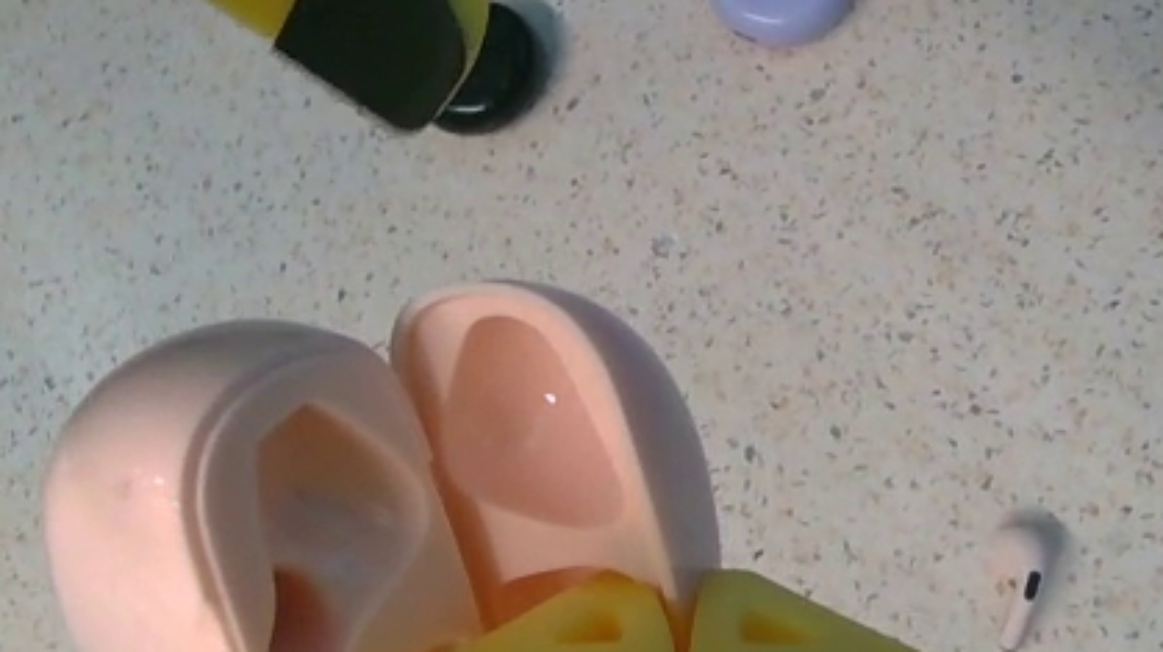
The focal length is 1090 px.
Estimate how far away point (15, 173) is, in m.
0.44
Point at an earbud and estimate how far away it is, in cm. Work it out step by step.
Pixel: (1020, 556)
Endpoints: (1022, 514), (1022, 642)
Size in the image = 642 - 514 = 128 px
Real size ≈ 3.3 cm
Distance = focal length × real size / size in the image = 1090 × 3.3 / 128 = 28.1 cm
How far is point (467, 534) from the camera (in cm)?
8.9
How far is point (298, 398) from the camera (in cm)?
7.9
